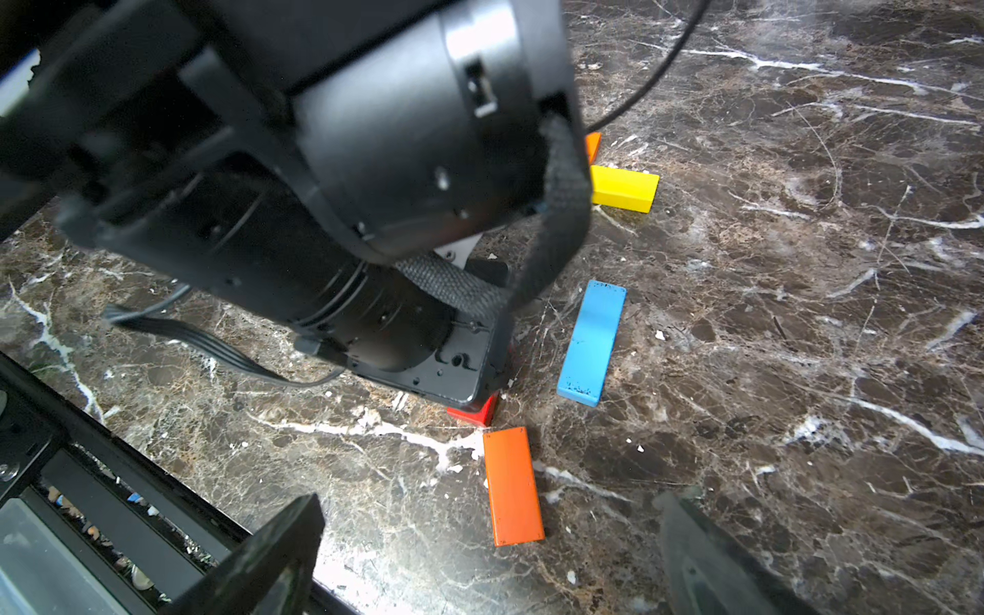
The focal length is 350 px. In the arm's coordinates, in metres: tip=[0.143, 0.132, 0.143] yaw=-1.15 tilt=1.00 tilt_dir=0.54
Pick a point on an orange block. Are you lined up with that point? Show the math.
Orange block: pixel (517, 521)
Spot straight below the gripper: (526, 522)
Gap right in the image ≈ -0.005 m
Gap up in the image ≈ 0.000 m
Image right, in the arm's axes = (cos(yaw), sin(yaw)) = (cos(-1.15), sin(-1.15)) = (0.408, -0.913)
Image up, in the arm's axes = (-sin(yaw), cos(yaw)) = (0.913, 0.408)
Move = gap right × image right + gap up × image up = -0.005 × (0.408, -0.913) + 0.000 × (0.913, 0.408) = (-0.002, 0.005) m
Target = tip + move = (0.143, 0.132) + (-0.002, 0.005) = (0.141, 0.137) m
Length of the move = √((-0.002)² + 0.005²) = 0.005 m
Lined up (within 0.02 m)? 0.005 < 0.02, so yes
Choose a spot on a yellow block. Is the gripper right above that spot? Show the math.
Yellow block: pixel (623, 188)
Spot straight below the gripper: (526, 522)
Gap right in the image ≈ 0.095 m
Gap up in the image ≈ 0.238 m
Image right, in the arm's axes = (cos(yaw), sin(yaw)) = (cos(-1.15), sin(-1.15)) = (0.408, -0.913)
Image up, in the arm's axes = (-sin(yaw), cos(yaw)) = (0.913, 0.408)
Move = gap right × image right + gap up × image up = 0.095 × (0.408, -0.913) + 0.238 × (0.913, 0.408) = (0.256, 0.010) m
Target = tip + move = (0.143, 0.132) + (0.256, 0.010) = (0.399, 0.142) m
Length of the move = √(0.256² + 0.010²) = 0.256 m
Lined up (within 0.02 m)? 0.256 ≥ 0.02, so no
